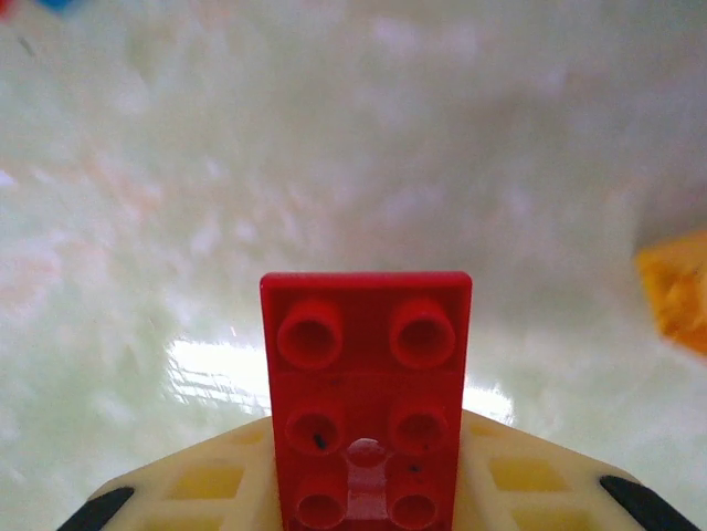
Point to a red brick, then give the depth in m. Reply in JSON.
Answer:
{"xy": [365, 376], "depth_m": 0.066}

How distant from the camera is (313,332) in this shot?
65 mm

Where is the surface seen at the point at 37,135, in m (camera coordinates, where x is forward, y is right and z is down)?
(0.152, -0.114, -0.047)

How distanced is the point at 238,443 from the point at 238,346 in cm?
8.5

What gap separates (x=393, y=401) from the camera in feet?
0.223

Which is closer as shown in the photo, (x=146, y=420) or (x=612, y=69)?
(x=612, y=69)

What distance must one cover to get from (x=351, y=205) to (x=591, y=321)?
92mm

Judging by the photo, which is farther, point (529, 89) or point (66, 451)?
point (66, 451)

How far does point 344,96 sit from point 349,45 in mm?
16

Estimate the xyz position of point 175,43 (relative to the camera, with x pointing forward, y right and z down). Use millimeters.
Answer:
(143, -61, -75)

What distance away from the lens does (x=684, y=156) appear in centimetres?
13.7

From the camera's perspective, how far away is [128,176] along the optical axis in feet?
0.498

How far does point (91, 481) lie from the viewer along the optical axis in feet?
0.567

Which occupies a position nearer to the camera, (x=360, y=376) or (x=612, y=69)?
(x=360, y=376)

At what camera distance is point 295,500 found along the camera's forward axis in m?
0.071

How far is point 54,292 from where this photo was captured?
161mm

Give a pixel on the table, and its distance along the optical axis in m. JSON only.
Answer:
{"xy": [442, 167], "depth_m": 0.143}

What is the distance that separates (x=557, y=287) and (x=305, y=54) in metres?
0.115

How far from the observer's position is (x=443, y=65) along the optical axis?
0.138 m
